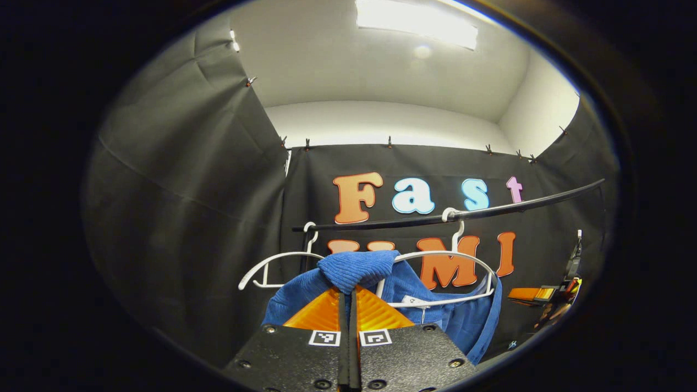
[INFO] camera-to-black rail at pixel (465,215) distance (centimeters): 27
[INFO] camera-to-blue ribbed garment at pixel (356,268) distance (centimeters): 14
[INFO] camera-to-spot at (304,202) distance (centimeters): 100
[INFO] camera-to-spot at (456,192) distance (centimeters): 89
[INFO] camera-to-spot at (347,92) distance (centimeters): 205
